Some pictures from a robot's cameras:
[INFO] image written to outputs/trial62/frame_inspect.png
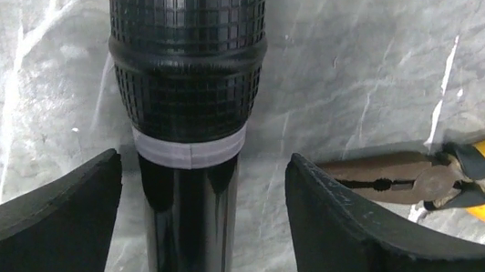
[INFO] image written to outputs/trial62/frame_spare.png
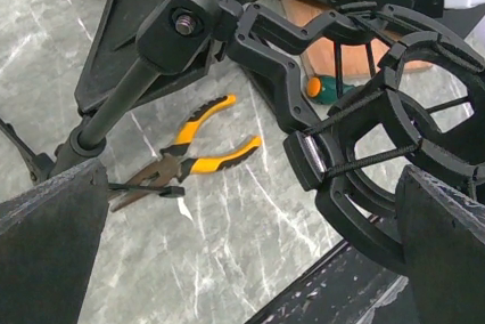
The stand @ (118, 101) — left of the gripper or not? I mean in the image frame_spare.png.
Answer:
yes
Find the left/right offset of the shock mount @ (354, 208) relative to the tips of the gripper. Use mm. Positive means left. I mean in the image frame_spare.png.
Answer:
-33
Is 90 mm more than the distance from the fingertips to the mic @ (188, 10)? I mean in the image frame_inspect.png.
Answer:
yes
